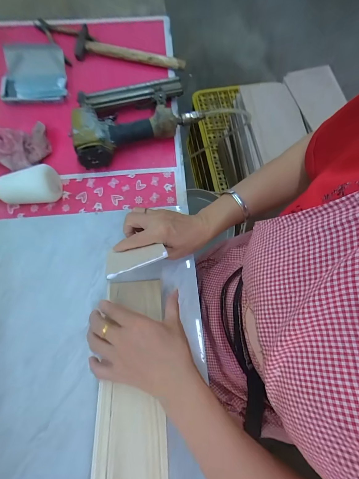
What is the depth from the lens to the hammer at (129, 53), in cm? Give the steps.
Edge pixels: (79, 31), (184, 69)
Actual size across the line of sight ≈ 25.4 cm
Size in pixels = √((184 − 79)² + (69 − 31)²) = 112 px
Focal length ≈ 230 px
Distance from the camera = focal length × actual size ÷ size in pixels = 230 × 25.4 ÷ 112 = 52.2 cm
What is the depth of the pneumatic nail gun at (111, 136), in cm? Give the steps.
Edge pixels: (71, 133), (204, 113)
Actual size across the line of sight ≈ 26.8 cm
Size in pixels = √((204 − 71)² + (133 − 113)²) = 134 px
Distance from the camera = focal length × actual size ÷ size in pixels = 230 × 26.8 ÷ 134 = 46.0 cm
